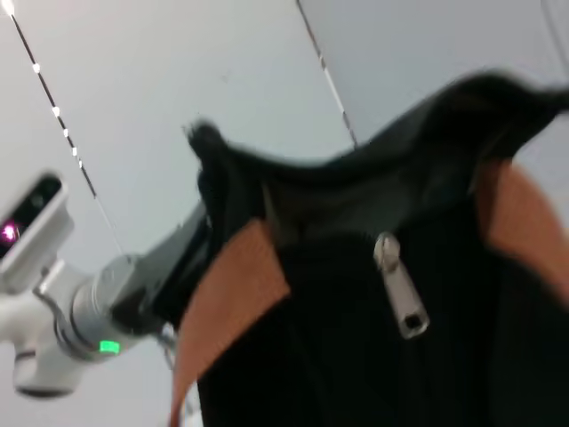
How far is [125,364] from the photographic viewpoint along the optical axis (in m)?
0.758

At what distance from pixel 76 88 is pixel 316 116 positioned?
1.158 feet

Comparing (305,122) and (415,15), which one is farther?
(305,122)

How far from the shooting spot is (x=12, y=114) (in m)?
0.709

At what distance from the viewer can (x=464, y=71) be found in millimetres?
614

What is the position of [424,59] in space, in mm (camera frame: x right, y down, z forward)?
(164, -190, 662)

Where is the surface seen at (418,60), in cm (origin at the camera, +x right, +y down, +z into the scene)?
(15.8, -19.2, 67.2)

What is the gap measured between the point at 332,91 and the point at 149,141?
0.297 metres

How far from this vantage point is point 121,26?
0.755 meters

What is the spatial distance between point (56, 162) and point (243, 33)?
1.073 ft

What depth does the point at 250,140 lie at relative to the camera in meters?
0.815

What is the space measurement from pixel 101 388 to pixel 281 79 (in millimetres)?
517

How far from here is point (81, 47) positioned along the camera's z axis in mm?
738

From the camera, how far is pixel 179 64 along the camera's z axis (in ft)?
2.560

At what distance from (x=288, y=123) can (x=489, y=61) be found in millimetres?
337

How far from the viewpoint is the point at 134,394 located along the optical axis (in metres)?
0.762

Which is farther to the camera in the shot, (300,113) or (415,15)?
(300,113)

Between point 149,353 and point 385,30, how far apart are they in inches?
21.47

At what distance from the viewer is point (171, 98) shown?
77.6cm

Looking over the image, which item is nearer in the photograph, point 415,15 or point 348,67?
point 415,15

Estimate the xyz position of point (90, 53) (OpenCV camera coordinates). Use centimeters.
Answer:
(-27.3, -22.0, 74.1)
